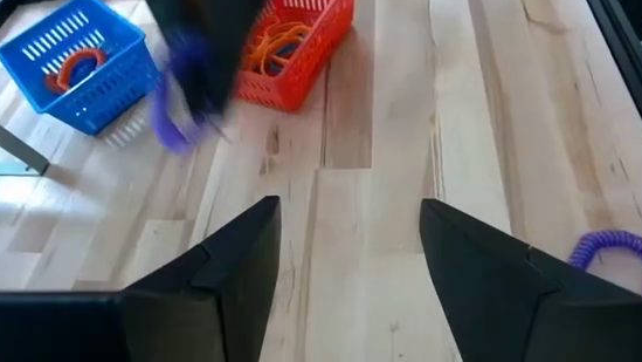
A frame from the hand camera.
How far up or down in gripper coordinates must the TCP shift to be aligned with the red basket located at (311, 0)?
7.2 cm up

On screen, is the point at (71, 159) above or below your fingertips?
above

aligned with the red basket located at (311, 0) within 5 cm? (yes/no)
no

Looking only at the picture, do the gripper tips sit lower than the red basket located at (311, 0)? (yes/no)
yes

